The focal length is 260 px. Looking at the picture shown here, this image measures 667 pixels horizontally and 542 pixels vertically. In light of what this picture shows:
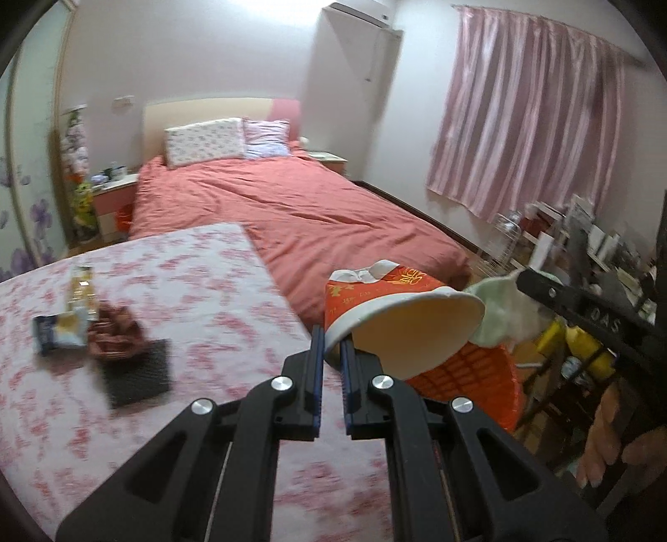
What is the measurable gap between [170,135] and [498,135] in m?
2.653

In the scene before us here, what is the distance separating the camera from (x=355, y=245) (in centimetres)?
96.5

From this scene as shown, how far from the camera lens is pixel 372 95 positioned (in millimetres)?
2494

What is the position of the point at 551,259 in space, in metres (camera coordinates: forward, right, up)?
(1.266, 1.455, 0.080)

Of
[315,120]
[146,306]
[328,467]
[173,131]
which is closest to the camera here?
[328,467]

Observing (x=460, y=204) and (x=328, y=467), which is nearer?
(x=328, y=467)

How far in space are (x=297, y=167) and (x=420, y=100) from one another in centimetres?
163.8

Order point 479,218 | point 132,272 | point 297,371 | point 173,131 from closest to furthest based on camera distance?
point 297,371, point 132,272, point 173,131, point 479,218

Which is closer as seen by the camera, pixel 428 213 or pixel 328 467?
pixel 328 467

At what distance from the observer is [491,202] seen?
1.888 metres

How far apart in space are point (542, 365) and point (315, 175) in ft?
5.892

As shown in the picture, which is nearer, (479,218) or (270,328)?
(270,328)

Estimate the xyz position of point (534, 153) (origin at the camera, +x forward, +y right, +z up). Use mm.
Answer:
(1426, 1609, 938)

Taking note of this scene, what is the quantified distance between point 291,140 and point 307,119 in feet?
1.143

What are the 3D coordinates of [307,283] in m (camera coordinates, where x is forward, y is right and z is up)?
(0.745, -0.075, -0.037)

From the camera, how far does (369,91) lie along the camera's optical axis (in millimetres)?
2435

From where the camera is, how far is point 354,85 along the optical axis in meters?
2.294

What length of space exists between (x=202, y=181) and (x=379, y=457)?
1617 millimetres

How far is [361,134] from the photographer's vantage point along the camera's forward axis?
2742mm

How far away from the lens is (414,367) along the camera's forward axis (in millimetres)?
162

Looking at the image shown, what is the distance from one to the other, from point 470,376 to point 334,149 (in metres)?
2.770

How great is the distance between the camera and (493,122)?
1639mm

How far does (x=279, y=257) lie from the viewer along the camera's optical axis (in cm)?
83.3
